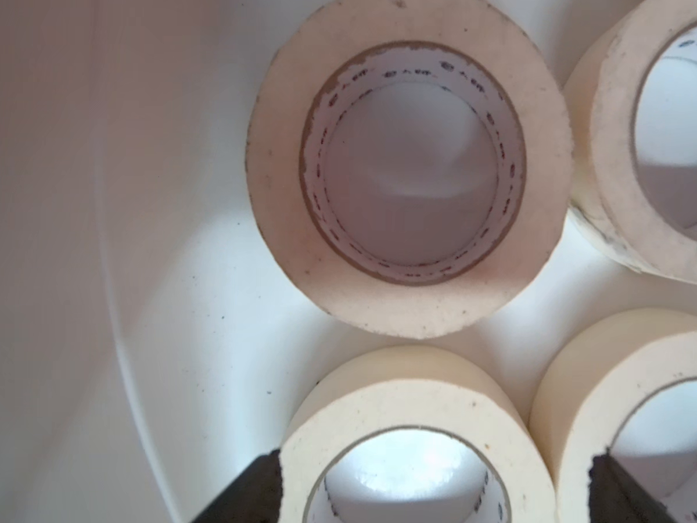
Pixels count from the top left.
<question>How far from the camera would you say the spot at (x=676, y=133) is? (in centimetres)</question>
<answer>9.7 cm</answer>
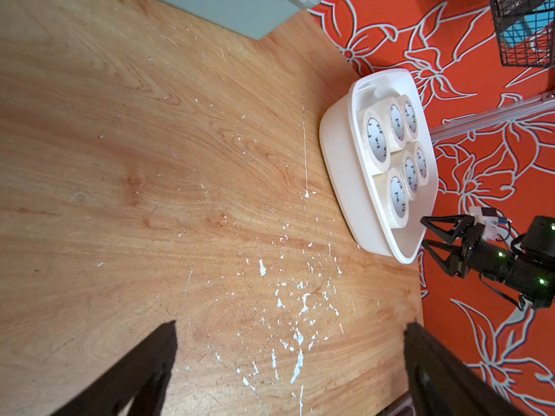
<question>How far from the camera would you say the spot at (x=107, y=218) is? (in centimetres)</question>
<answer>19.8 cm</answer>
